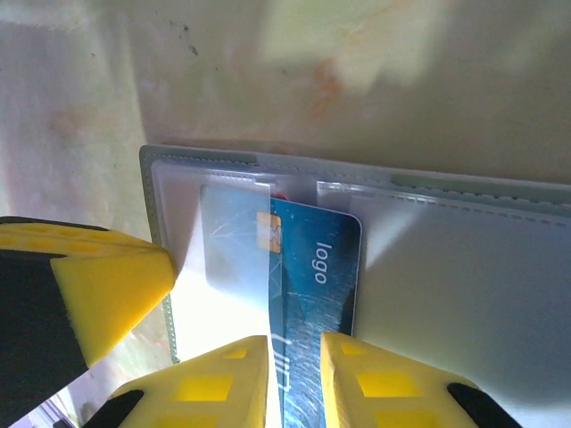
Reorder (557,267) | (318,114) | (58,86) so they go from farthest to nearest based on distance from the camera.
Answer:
(58,86) → (318,114) → (557,267)

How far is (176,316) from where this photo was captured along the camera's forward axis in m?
0.150

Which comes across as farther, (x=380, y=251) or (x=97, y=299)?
(x=97, y=299)

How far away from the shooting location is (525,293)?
69 millimetres

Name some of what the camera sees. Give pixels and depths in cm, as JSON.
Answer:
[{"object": "blue card", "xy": [321, 259], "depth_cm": 9.1}]

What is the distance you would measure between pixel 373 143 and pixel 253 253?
0.047m

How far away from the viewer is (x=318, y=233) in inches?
3.50

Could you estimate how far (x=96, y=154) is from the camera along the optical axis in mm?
169

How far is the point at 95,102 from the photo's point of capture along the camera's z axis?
0.156 meters

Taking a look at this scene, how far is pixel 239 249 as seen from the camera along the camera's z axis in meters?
0.107

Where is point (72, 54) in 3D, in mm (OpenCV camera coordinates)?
(-98, -73, 156)

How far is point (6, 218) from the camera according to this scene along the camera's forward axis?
13.5 centimetres

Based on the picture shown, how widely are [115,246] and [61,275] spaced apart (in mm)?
25

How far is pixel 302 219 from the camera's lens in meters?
0.090

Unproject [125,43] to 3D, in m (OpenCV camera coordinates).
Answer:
(-0.062, -0.065, 0.130)

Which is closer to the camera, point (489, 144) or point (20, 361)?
point (489, 144)

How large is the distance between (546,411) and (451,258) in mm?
38

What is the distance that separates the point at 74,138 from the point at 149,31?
0.297ft
